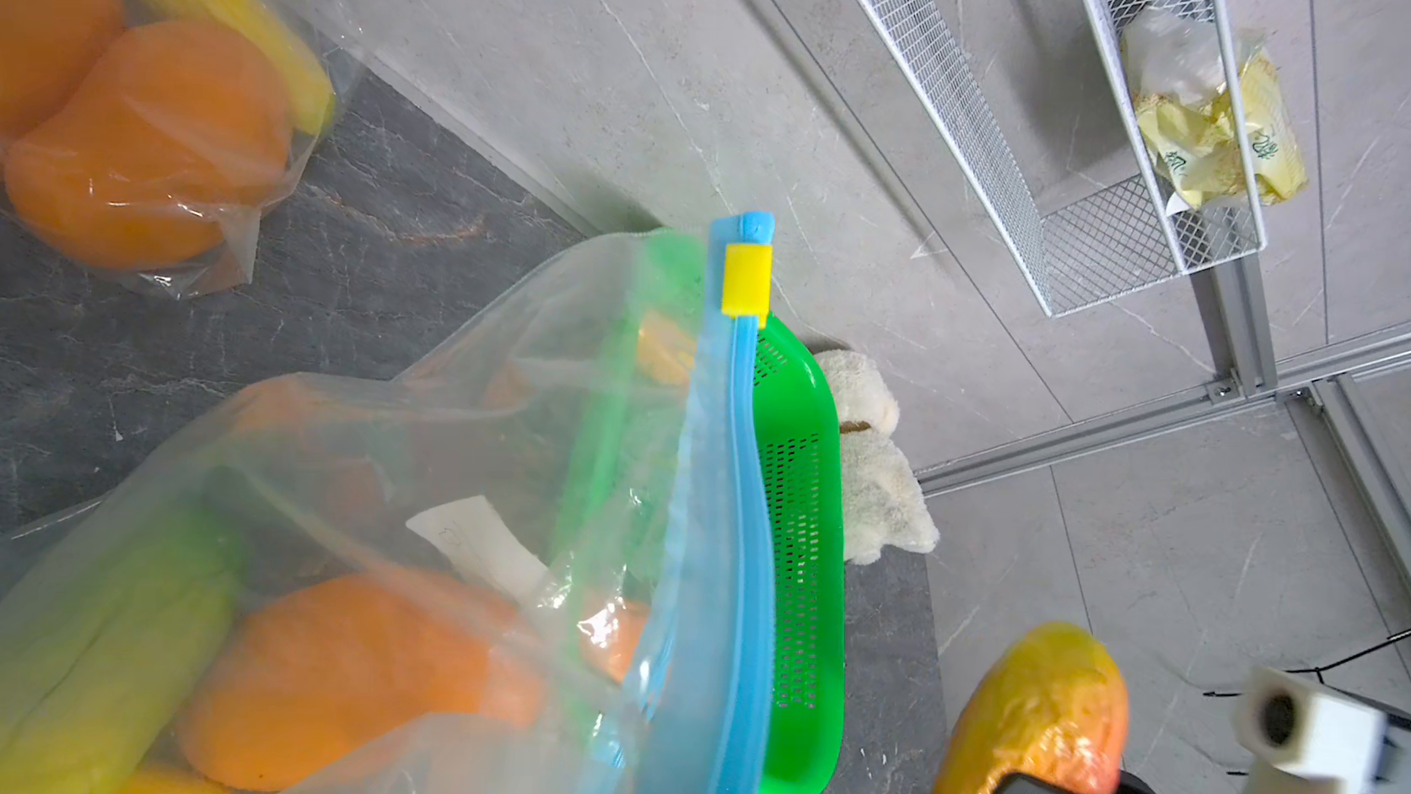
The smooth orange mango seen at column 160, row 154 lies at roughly 22 centimetres from the camera.
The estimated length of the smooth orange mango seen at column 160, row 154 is 13 centimetres.
